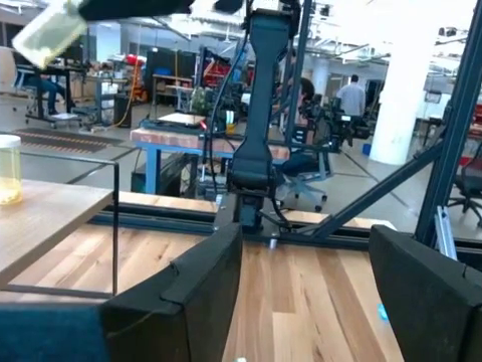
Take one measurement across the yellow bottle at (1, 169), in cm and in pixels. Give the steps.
True span: about 6.5 cm
Opposite edges: (0, 134), (2, 204)
Apparent span = sqrt((2 - 0)^2 + (204 - 134)^2) = 70 px
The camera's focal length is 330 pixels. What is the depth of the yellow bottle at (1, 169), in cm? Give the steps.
Distance = focal length * true span / apparent span = 330 * 6.5 / 70 = 30.6 cm
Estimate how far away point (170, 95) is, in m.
4.694
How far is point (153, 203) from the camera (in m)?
0.705
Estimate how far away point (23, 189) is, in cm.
33.8
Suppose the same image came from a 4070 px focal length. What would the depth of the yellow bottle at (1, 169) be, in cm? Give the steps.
Distance = focal length * true span / apparent span = 4070 * 6.5 / 70 = 377.9 cm
